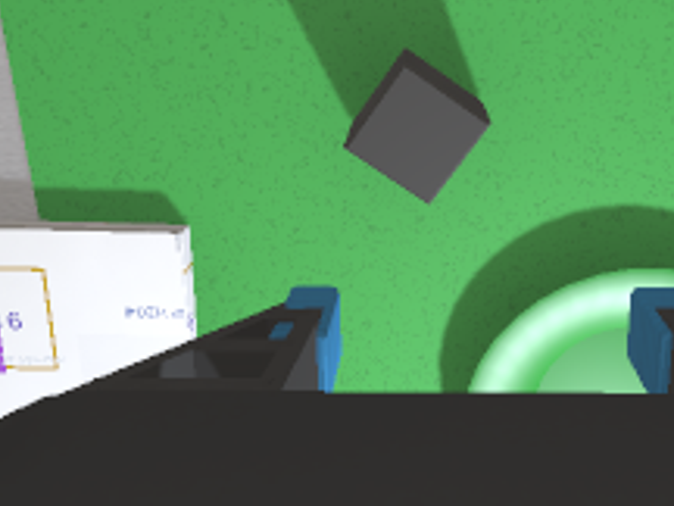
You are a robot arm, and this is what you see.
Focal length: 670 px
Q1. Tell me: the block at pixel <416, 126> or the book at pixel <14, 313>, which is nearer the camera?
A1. block

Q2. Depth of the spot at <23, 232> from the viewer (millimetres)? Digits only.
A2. 300

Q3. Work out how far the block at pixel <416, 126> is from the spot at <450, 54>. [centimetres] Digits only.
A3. 4.5

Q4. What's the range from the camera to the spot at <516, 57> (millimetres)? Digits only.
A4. 253

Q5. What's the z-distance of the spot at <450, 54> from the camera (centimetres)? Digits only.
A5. 25.6

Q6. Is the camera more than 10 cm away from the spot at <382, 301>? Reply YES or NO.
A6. YES

